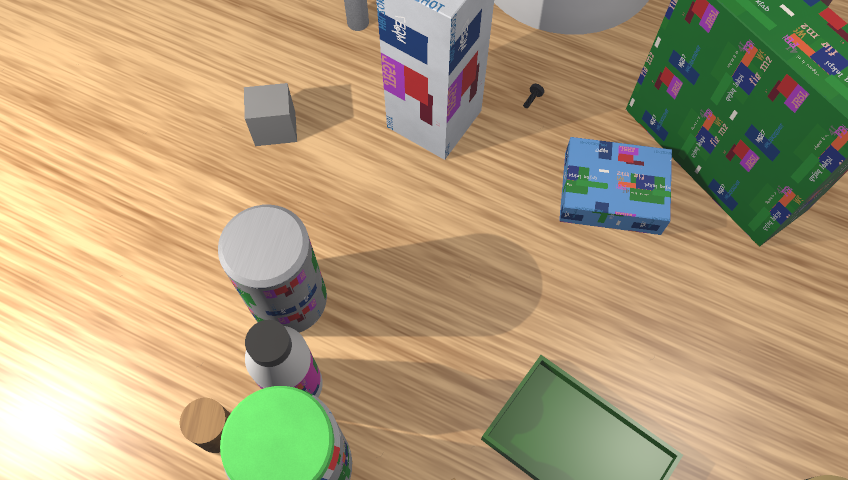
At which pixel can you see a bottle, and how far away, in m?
(281,358), 0.532 m

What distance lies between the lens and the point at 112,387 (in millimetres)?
644

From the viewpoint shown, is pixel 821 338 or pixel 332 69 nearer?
pixel 821 338

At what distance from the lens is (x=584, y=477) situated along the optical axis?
612 millimetres

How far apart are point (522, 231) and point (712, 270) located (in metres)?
0.169

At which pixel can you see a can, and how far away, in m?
[273, 266], 0.556 m

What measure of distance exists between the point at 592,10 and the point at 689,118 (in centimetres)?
15.7

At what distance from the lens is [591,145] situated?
70.2 cm

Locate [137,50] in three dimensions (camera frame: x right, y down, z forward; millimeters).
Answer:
(-287, -190, 783)

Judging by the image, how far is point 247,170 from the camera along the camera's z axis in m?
0.727

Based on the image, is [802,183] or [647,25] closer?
[802,183]

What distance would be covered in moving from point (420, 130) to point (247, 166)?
16.6cm

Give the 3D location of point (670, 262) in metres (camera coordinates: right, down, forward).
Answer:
(0.217, 0.020, 0.689)

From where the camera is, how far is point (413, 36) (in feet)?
1.950

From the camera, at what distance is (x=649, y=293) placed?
2.221ft

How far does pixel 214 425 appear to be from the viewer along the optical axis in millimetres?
586

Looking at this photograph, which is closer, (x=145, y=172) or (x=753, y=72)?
(x=753, y=72)

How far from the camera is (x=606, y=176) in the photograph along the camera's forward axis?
2.262ft

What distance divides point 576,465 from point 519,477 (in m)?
0.046
